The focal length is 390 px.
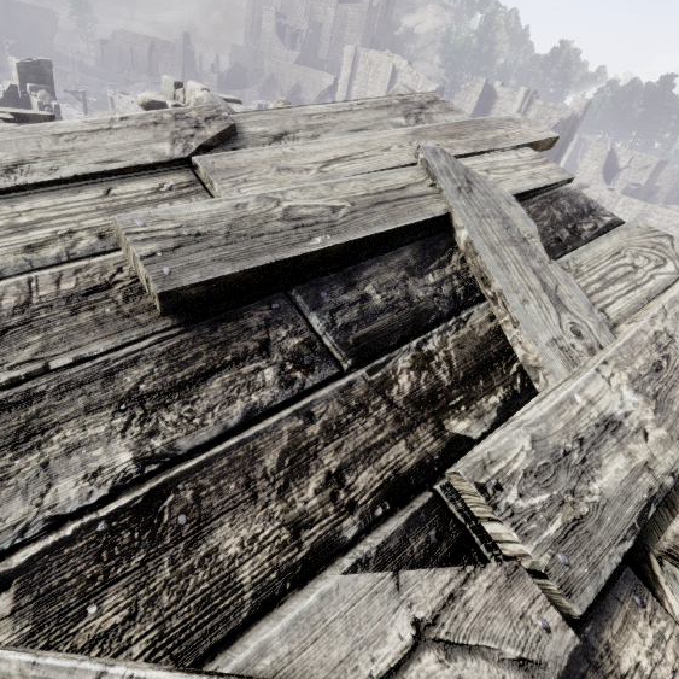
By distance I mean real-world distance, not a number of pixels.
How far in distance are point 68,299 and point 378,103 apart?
129 inches

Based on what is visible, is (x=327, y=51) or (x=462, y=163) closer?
(x=462, y=163)

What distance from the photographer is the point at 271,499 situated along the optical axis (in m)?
1.44

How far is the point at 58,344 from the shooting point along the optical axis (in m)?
1.59

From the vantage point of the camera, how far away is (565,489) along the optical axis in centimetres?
155

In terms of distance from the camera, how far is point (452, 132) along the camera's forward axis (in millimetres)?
3596

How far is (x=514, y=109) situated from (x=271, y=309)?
44523mm

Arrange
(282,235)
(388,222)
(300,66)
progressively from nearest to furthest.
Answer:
(282,235)
(388,222)
(300,66)

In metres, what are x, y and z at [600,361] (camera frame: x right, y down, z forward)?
(1.30, 0.10, 1.97)

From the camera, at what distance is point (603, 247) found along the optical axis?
9.46 ft

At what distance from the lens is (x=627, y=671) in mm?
1346

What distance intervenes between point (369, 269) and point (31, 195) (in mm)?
1906

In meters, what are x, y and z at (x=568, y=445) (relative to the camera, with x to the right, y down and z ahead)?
(0.96, 0.44, 1.66)

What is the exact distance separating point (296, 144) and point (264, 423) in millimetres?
2186

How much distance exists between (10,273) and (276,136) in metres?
2.01

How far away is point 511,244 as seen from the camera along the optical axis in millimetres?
2478

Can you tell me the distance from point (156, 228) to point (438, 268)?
1.61 m

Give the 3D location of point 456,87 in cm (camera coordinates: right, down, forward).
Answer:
(2038, -4422, 6619)

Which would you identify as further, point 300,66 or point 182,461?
point 300,66

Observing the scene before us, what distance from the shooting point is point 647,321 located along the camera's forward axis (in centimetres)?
231

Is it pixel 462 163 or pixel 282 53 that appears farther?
pixel 282 53

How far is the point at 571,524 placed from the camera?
1.46m

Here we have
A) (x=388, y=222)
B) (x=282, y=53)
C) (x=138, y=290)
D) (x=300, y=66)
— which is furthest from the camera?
(x=282, y=53)
